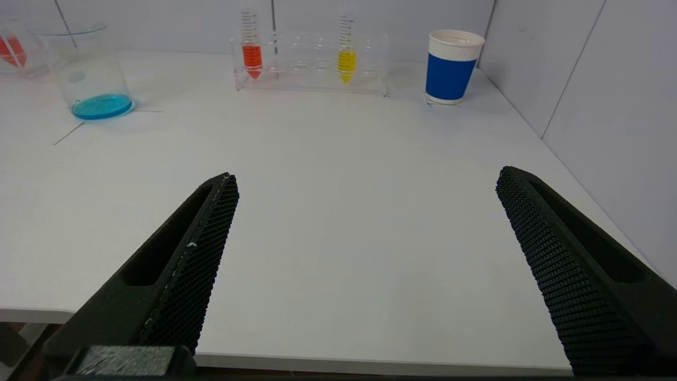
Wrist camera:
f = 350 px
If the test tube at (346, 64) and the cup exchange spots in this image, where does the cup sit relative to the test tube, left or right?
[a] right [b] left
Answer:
[b] left
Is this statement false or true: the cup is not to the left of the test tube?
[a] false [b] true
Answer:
[b] true
